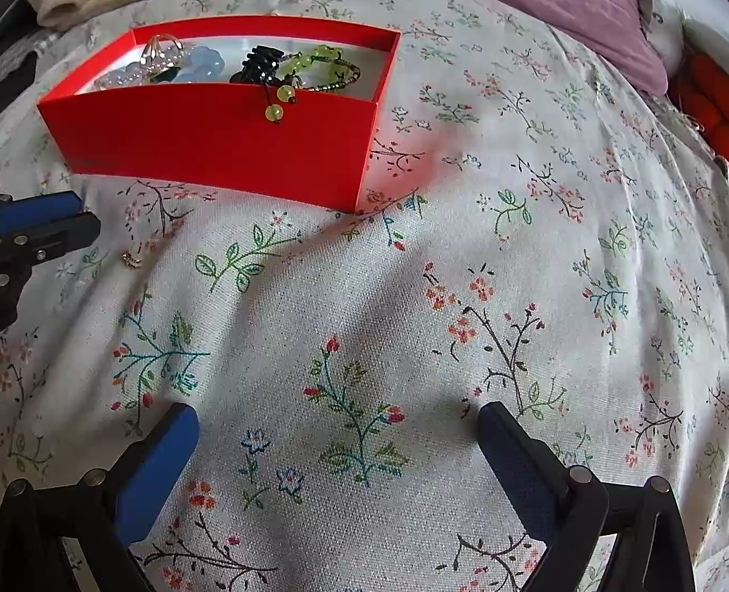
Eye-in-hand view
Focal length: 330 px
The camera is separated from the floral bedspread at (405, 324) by 122 millimetres.
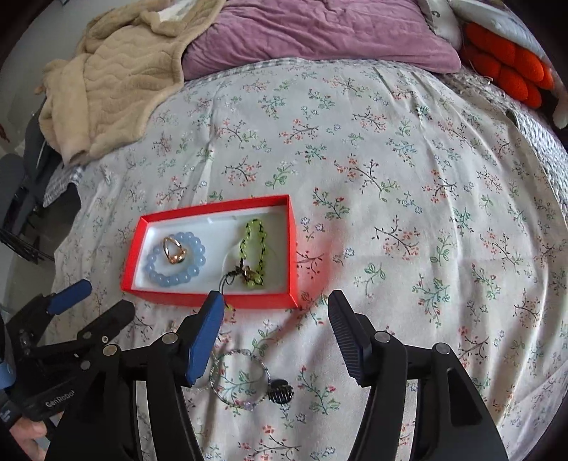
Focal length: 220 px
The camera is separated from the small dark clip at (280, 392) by 170 millimetres.
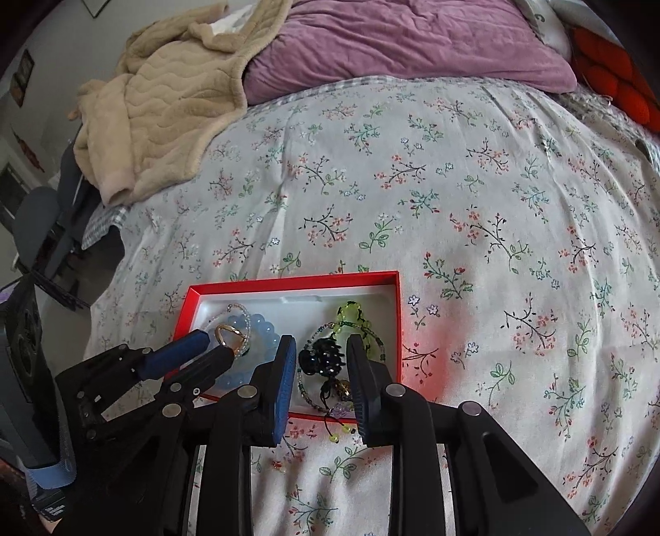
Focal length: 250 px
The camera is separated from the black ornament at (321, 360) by 153 millimetres.
